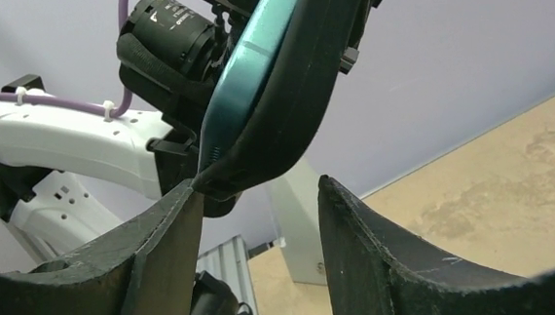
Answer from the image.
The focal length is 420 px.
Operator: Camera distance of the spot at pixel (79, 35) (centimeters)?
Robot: Its depth is about 69.2 cm.
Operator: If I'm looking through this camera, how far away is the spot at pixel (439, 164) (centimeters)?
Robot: It's roughly 72.5 cm from the lens.
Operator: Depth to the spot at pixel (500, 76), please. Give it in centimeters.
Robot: The camera is 77.8 cm from the spot at pixel (500, 76).
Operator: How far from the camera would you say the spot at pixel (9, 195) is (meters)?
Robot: Roughly 0.402 m.
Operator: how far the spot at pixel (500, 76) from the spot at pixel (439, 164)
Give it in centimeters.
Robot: It comes to 21.6 cm.
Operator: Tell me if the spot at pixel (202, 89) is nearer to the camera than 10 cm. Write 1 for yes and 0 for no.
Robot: 0
